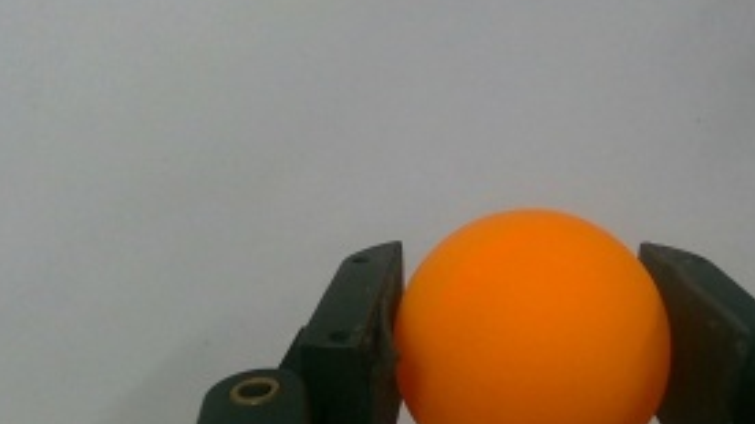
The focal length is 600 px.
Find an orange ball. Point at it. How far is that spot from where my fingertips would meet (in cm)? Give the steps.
Where the fingertips would meet: at (512, 295), depth ≈ 11.2 cm
Orange ball: at (529, 321), depth ≈ 8.1 cm
Forward = object depth − fingertip depth = 8.1 − 11.2 = -3.1 cm
Right of the fingertips ≈ 0.0 cm
Down from the fingertips ≈ 0.3 cm
Straight-line distance = √(forward² + right² + down²) = √((-3.1)² + 0.0² + 0.3²) = 3.1 cm
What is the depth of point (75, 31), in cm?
20.3
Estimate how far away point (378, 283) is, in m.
0.092
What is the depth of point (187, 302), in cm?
16.2
